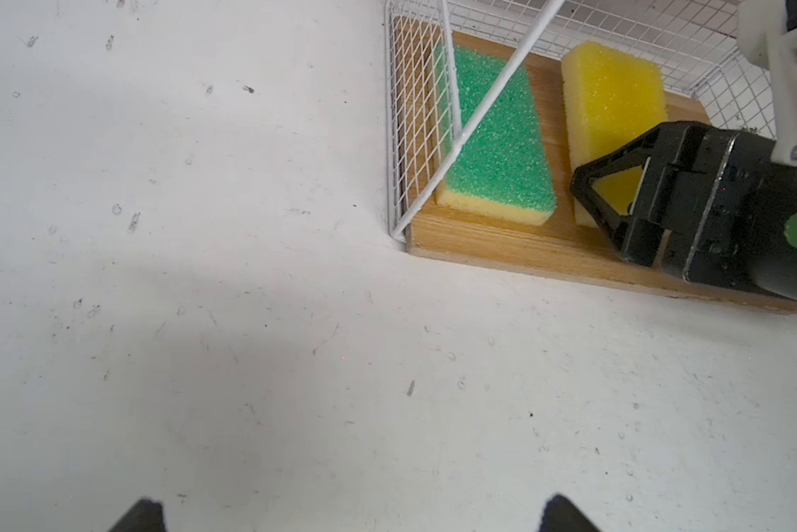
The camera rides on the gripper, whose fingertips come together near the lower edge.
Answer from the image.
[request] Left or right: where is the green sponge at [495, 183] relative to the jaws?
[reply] Right
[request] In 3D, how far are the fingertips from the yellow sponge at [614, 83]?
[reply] 317 mm
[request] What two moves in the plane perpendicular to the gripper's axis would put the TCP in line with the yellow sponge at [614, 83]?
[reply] 177 mm right, 36 mm up
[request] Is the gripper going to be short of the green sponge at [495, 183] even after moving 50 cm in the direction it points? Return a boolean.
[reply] False
